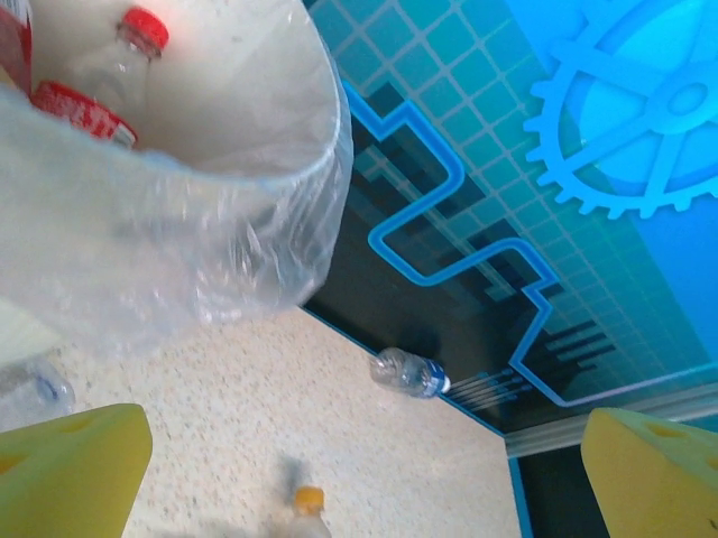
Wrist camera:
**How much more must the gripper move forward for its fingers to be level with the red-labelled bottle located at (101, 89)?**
~0.262 metres

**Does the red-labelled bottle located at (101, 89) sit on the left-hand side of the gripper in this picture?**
yes

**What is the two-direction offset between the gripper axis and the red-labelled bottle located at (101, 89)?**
left by 0.190 metres, up by 0.047 metres

